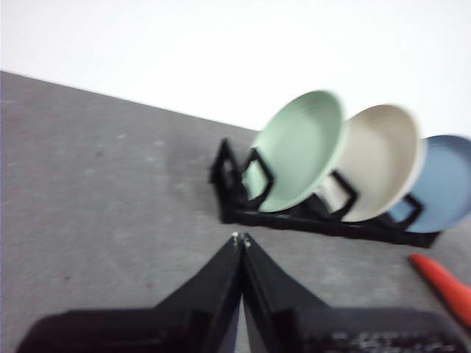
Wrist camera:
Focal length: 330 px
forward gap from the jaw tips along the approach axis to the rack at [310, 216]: 36.4 centimetres.
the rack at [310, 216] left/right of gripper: Right.
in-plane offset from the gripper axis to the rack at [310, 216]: Right 11.1 centimetres / down 17.5 centimetres.
